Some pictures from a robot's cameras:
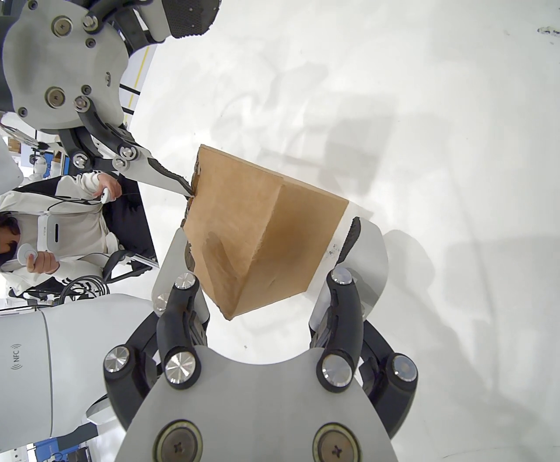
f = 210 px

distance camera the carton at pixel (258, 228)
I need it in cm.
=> Around 9.6 cm
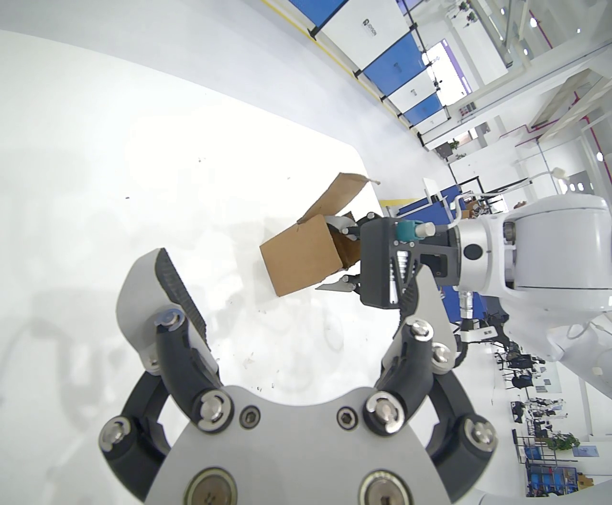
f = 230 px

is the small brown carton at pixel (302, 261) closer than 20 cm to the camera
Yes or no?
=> No
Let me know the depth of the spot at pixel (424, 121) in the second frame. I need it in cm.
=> Around 537.0 cm
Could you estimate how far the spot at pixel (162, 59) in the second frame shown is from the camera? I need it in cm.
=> Around 117.3 cm
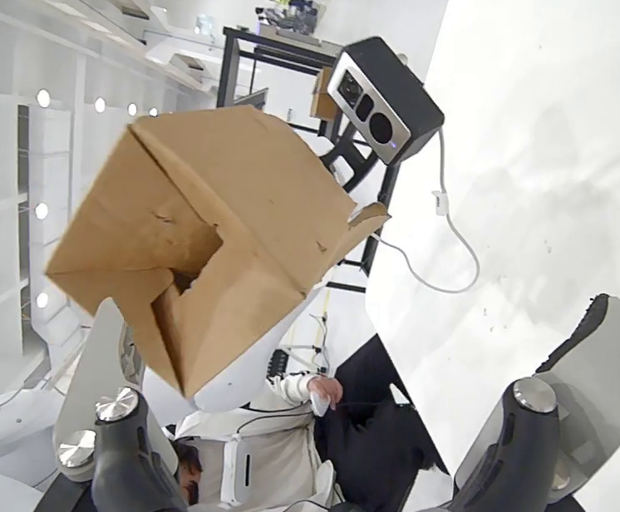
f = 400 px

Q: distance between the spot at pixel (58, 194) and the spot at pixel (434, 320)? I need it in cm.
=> Around 519.6 cm
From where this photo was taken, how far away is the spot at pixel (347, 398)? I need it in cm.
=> Around 100.8 cm
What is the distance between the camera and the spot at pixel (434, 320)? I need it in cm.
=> Around 48.5 cm
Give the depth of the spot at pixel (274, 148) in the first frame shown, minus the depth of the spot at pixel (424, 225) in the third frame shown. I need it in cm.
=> -36.8 cm
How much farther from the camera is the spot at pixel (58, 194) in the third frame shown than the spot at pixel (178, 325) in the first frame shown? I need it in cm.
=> 457.3 cm
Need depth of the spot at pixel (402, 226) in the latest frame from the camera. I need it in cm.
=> Around 64.4 cm
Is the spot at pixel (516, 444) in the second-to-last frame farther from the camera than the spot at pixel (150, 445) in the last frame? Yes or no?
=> Yes
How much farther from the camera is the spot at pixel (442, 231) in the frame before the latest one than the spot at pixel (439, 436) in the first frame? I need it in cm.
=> 12.4 cm
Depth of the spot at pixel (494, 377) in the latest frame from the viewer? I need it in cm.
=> Around 34.6 cm
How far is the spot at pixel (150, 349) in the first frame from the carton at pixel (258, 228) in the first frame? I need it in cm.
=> Around 6.0 cm
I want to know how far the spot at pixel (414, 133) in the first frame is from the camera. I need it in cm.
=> Around 11.9 cm
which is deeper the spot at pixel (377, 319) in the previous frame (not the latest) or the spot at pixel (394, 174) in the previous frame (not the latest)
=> The spot at pixel (394, 174) in the previous frame (not the latest)
